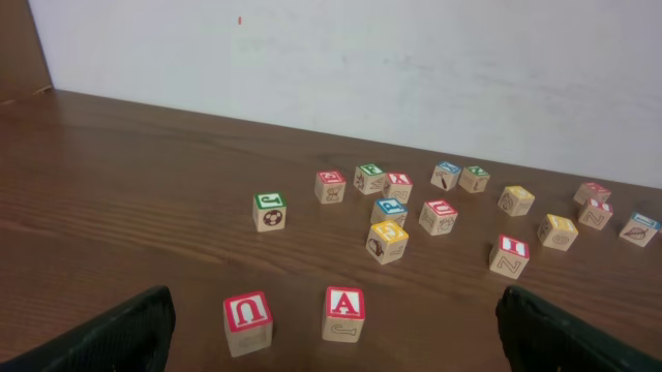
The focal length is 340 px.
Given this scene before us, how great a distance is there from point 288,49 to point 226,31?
0.106 metres

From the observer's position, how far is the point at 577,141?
0.594 meters

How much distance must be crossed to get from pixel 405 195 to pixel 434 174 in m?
0.088

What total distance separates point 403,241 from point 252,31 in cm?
42.3

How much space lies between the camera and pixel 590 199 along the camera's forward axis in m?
0.476

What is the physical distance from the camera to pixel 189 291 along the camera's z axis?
28.8cm

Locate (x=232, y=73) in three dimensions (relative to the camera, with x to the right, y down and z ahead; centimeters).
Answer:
(-17.7, -19.6, 58.5)

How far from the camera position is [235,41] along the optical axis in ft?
1.829

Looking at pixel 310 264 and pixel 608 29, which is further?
pixel 608 29

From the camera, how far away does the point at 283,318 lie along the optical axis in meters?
0.280

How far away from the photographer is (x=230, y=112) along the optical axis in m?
0.621

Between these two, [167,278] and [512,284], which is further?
[512,284]

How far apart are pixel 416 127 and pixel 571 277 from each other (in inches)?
13.15

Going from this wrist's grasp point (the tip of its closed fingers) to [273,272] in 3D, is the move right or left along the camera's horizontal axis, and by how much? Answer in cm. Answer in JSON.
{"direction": "left", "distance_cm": 5.6}

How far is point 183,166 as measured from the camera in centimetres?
45.8

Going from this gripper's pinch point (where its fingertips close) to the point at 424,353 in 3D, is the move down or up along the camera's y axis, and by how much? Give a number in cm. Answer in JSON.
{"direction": "down", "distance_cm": 10.2}

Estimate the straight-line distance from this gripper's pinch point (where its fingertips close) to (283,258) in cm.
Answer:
25.0

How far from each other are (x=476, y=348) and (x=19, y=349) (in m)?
0.340

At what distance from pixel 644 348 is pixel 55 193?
0.616 metres

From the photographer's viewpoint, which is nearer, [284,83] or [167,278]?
[167,278]

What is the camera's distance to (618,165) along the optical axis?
24.07 inches

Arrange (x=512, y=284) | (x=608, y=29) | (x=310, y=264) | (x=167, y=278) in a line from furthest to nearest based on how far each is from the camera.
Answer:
(x=608, y=29), (x=512, y=284), (x=310, y=264), (x=167, y=278)

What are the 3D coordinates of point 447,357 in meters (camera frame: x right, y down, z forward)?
(0.092, 0.139, 0.271)

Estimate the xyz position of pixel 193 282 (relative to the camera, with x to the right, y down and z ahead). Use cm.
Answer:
(-12.4, 8.6, 29.7)

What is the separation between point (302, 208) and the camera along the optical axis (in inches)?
16.33

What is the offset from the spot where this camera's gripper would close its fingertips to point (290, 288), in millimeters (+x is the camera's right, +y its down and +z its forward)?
(-39, 60, 212)

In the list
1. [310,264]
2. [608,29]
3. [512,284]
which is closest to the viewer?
[310,264]
